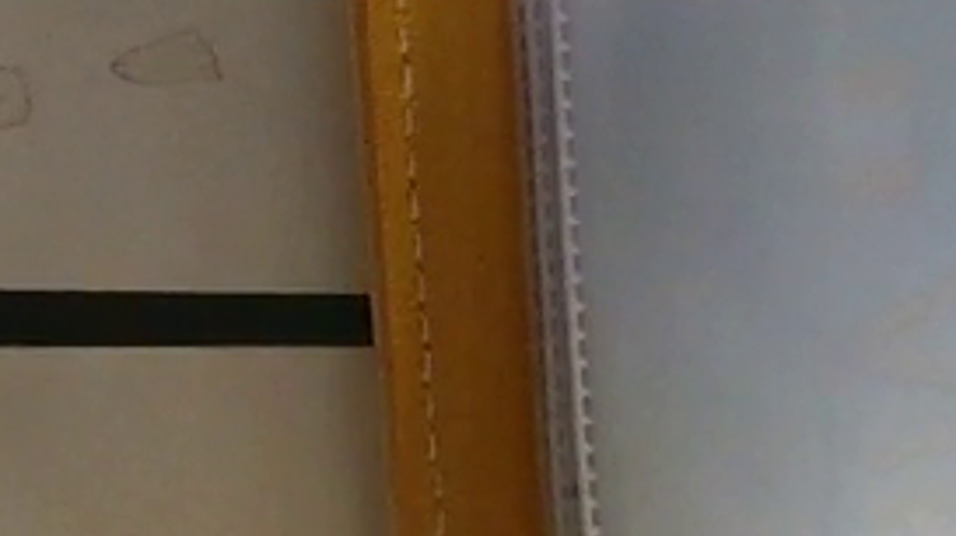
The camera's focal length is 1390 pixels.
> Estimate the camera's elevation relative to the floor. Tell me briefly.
The camera is at 104 millimeters.
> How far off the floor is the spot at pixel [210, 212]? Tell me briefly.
It's 0 millimeters up.
